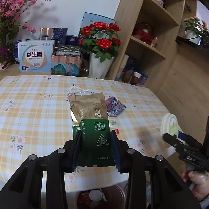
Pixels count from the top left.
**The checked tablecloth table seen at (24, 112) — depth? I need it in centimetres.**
28 centimeters

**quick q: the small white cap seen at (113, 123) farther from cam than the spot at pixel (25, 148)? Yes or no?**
yes

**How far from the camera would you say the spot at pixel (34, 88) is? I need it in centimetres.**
40 centimeters

